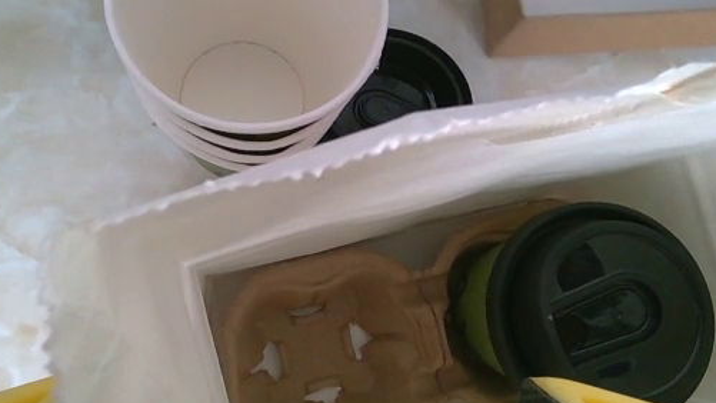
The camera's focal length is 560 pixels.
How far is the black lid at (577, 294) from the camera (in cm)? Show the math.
True size: about 8.4 cm
Endpoints: (490, 280), (713, 317)
Apparent size = sqrt((713 - 490)^2 + (317 - 280)^2) = 226 px
Depth = focal length * true size / apparent size = 560 * 8.4 / 226 = 20.8 cm
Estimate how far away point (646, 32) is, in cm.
35.3
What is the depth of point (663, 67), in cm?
37.3
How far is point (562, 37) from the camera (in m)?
0.346
